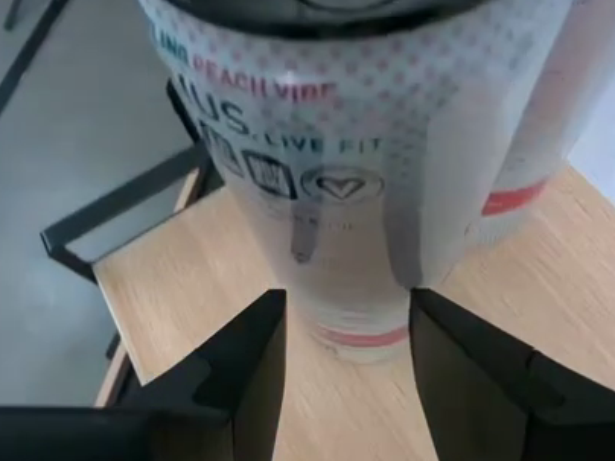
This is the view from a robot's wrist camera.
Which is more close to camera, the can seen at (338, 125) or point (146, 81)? The can seen at (338, 125)
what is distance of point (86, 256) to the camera About 21.1 centimetres
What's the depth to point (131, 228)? About 21.5 centimetres
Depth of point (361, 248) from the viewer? About 9.8 centimetres
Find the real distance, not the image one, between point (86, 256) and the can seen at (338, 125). About 17.7 centimetres
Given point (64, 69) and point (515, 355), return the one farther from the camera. Point (64, 69)
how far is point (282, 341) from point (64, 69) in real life About 190.0 centimetres
